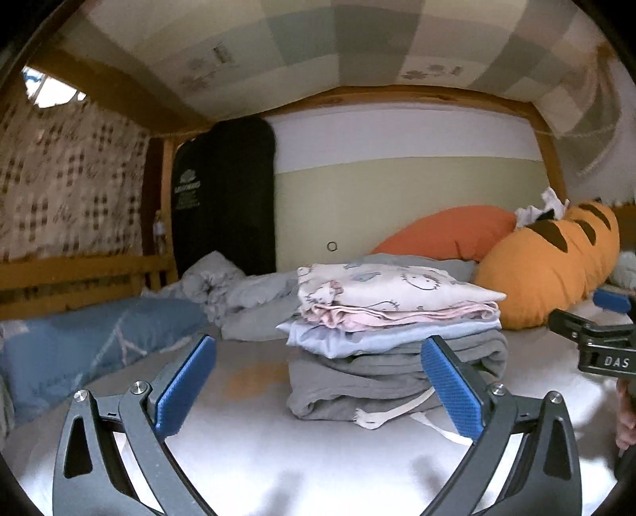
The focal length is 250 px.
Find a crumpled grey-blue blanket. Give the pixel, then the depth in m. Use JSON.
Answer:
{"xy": [247, 294], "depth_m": 0.692}

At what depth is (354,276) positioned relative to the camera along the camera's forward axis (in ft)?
0.973

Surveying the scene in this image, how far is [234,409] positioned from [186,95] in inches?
36.89

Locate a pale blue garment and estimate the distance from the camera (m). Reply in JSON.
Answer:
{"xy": [378, 337], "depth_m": 0.251}

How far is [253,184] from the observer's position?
90.0 centimetres

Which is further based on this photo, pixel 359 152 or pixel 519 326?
pixel 359 152

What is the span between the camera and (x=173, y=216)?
3.117 feet

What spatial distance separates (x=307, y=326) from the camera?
0.281 metres

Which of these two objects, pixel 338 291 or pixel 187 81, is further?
pixel 187 81

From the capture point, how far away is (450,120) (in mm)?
858

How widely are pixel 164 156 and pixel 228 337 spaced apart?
1.004m

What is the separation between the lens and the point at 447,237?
722 millimetres

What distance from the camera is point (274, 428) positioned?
0.219 metres

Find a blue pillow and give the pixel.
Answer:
(80, 345)

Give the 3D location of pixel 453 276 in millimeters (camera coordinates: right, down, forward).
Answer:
(400, 33, 629)

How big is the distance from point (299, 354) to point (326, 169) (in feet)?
2.676

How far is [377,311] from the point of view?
275mm

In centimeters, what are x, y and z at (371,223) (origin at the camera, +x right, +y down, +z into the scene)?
(21.6, -16.1, 93.0)

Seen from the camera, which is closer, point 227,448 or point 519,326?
point 227,448

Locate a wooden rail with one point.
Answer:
(72, 278)

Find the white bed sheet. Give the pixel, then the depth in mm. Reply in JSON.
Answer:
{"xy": [302, 453], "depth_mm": 179}

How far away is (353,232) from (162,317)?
730mm
